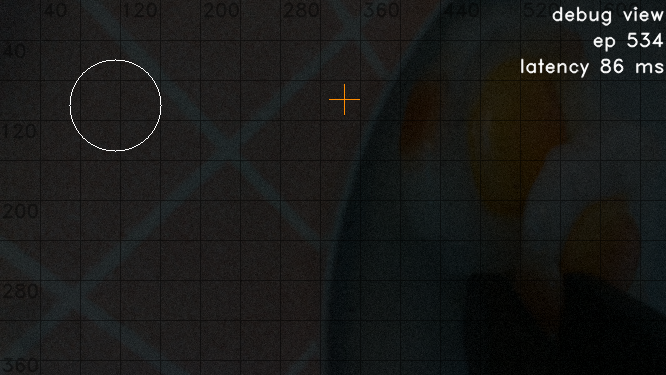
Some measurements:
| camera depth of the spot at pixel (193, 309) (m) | 0.098 |
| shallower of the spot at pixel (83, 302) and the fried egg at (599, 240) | spot at pixel (83, 302) |
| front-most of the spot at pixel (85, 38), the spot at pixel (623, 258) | spot at pixel (85, 38) |
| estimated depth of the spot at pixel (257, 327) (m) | 0.105 |
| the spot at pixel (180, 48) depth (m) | 0.092 |
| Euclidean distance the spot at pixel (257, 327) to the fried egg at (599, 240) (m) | 0.081 |
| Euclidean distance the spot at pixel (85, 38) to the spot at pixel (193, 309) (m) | 0.055 |
